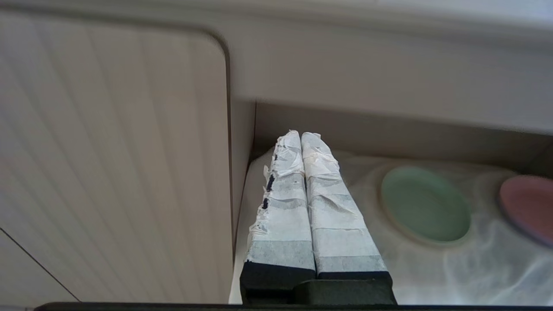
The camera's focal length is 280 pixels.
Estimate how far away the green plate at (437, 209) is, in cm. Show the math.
True size ≈ 19.3 cm
Endpoints: (381, 190), (470, 221)
Size in the image = sqrt((470 - 381)^2 + (221 - 190)^2) = 94 px
Depth = focal length * true size / size in the image = 280 * 19.3 / 94 = 57.5 cm
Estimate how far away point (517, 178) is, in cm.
67.0
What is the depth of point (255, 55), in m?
0.243
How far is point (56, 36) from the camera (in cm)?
23.0
